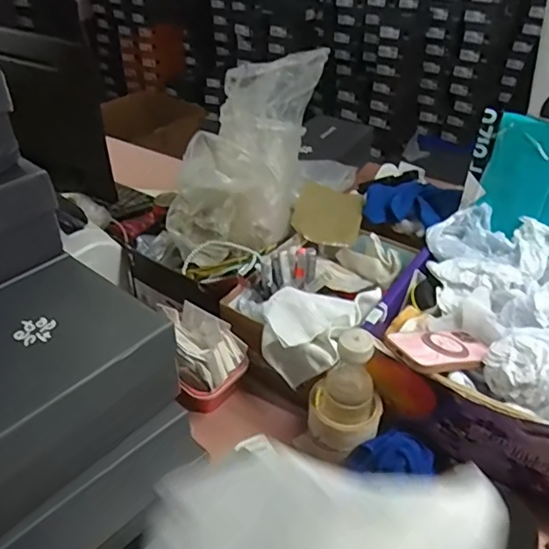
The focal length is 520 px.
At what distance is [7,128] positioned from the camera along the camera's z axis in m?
0.447

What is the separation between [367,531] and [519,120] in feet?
2.039

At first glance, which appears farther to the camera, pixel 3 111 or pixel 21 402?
pixel 3 111

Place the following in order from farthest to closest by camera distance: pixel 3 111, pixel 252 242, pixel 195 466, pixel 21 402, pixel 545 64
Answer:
pixel 252 242
pixel 545 64
pixel 3 111
pixel 21 402
pixel 195 466

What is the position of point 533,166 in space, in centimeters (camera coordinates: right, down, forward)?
(35.5, -14.8, 71.7)

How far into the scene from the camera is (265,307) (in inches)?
28.18

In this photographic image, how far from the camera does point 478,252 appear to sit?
0.742 metres

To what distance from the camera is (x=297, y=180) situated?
1.022m

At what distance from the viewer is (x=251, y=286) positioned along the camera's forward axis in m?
0.793

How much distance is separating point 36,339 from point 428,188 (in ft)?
2.242

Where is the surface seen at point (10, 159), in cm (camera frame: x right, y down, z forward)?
(-23.6, -10.3, 46.7)

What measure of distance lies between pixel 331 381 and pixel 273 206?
32.2 cm

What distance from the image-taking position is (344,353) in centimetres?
59.4

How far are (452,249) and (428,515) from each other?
0.555 metres

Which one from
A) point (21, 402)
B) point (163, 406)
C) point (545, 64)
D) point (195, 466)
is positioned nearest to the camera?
point (195, 466)

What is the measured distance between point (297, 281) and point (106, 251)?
1.047 feet

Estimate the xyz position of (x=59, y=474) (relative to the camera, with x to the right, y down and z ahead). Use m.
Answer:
(-0.175, 0.162, 0.426)

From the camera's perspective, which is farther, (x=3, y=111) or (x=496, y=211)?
(x=496, y=211)

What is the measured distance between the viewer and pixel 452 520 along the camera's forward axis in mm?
290

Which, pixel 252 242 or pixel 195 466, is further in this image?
pixel 252 242

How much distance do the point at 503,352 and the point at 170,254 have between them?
0.543 meters

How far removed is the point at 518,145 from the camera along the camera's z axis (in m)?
0.717

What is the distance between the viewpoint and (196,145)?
2.860ft
